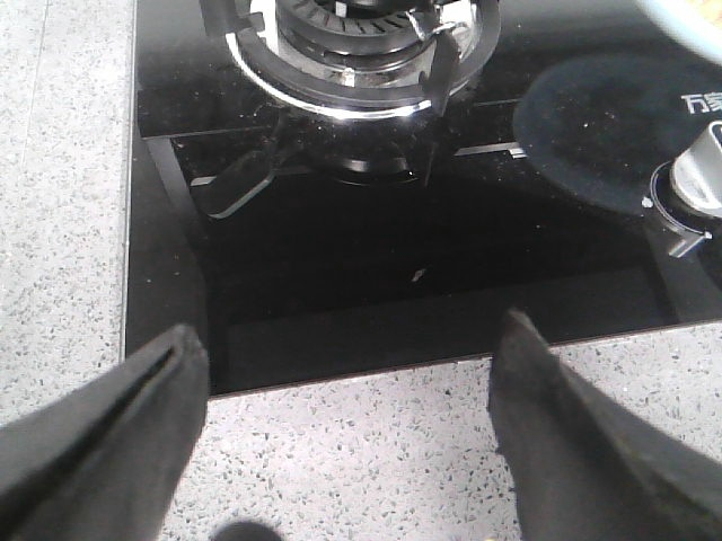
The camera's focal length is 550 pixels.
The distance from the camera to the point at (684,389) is 26.6 cm.
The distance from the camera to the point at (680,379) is 26.9 cm.
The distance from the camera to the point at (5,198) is 30.4 cm.
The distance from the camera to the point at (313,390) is 25.8 cm.
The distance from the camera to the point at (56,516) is 6.5 cm.
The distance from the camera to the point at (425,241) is 29.8 cm.
